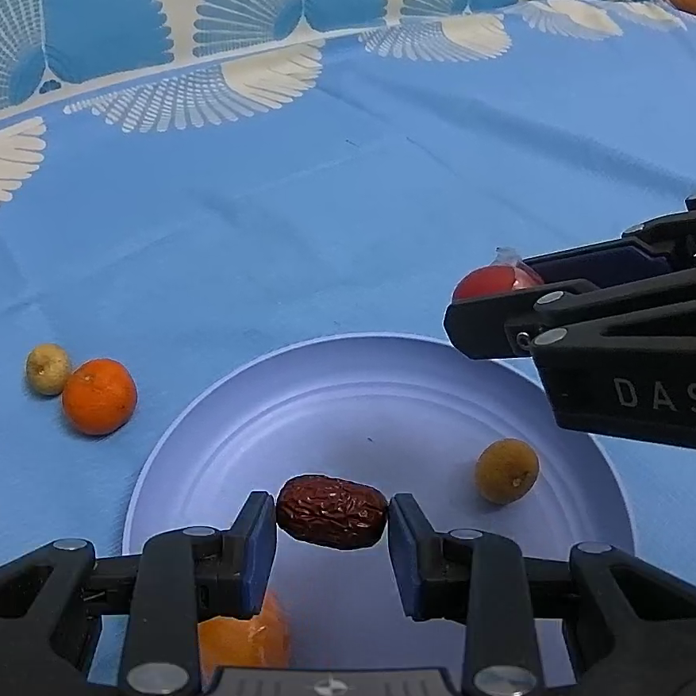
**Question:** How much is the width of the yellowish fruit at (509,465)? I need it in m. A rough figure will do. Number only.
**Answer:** 0.03

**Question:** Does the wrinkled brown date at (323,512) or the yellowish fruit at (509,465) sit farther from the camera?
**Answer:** yellowish fruit

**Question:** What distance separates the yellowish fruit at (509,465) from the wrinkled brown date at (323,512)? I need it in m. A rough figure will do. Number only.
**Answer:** 0.11

